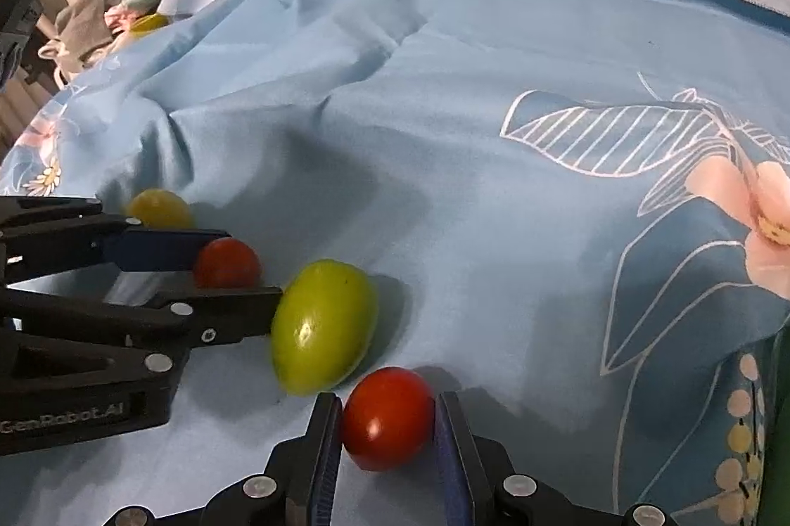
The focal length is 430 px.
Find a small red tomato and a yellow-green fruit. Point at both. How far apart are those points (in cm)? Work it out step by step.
Small red tomato: pixel (390, 409), depth ≈ 11.1 cm
Yellow-green fruit: pixel (324, 321), depth ≈ 13.5 cm
Offset across the image ≈ 3.0 cm
Depth offset = 13.5 - 11.1 = 2.4 cm
Straight-line distance = √(offset across the image² + depth offset²) = √(3.0² + 2.4²) = 3.8 cm
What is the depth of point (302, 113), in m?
0.19
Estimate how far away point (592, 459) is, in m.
0.11
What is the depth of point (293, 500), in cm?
7.5
